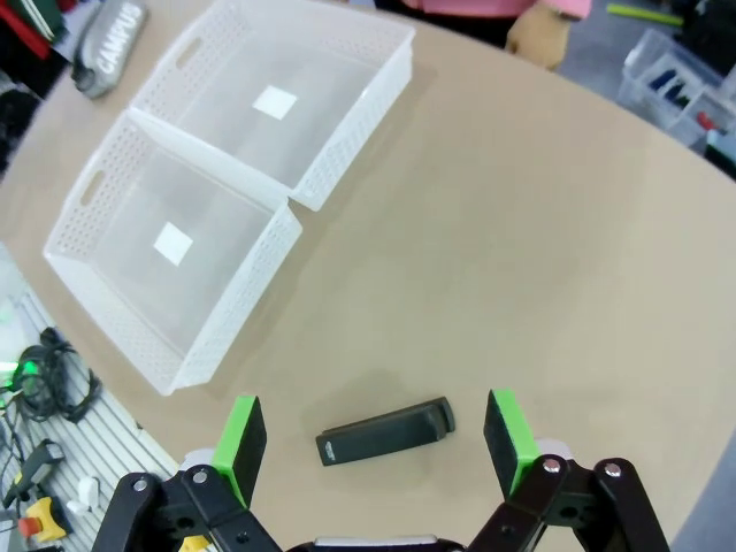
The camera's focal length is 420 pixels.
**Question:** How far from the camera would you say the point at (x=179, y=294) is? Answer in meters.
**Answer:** About 0.44 meters.

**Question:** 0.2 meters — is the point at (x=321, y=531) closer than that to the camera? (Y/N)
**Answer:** N.

